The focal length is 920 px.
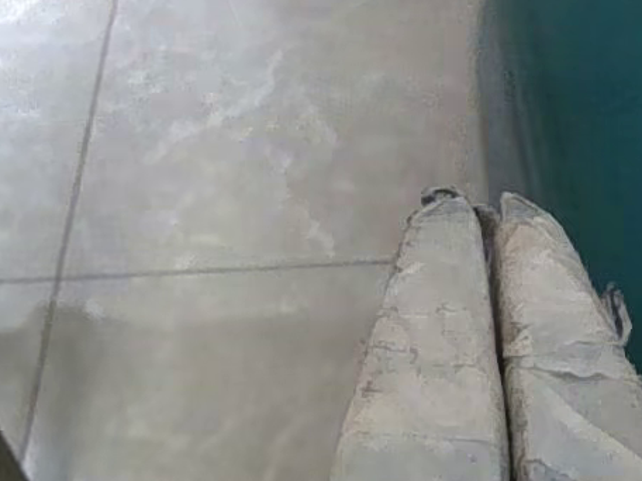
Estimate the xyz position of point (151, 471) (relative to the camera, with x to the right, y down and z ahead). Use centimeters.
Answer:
(-15.1, 21.0, 83.8)

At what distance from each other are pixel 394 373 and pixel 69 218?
1.02 meters

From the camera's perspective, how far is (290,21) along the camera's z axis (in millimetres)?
1348

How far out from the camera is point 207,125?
46.68 inches

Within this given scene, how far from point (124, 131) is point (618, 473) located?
45.17 inches

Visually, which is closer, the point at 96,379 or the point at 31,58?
the point at 96,379

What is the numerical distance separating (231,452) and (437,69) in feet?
2.10

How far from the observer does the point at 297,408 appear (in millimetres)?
881

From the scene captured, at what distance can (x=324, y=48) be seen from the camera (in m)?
1.30

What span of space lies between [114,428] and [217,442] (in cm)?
9.9

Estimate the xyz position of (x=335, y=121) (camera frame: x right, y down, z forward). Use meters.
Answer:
(0.022, -0.151, 1.187)

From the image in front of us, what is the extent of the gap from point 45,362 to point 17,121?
1.316 feet

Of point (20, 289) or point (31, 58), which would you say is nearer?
point (20, 289)

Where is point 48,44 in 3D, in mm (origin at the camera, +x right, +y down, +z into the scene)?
(-375, -272, 1326)

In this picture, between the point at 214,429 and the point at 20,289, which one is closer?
the point at 214,429

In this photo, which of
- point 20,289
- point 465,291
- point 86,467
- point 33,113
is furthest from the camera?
point 33,113

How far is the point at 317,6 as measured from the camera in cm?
137.6

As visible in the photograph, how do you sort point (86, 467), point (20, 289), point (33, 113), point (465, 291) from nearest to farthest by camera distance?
point (465, 291), point (86, 467), point (20, 289), point (33, 113)

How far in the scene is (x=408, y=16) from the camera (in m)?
1.35

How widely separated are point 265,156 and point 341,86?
0.554 feet

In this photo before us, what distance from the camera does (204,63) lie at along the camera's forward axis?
128.6 cm

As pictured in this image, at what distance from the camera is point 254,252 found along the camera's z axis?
1.03 meters

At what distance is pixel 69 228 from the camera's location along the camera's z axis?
3.489 feet
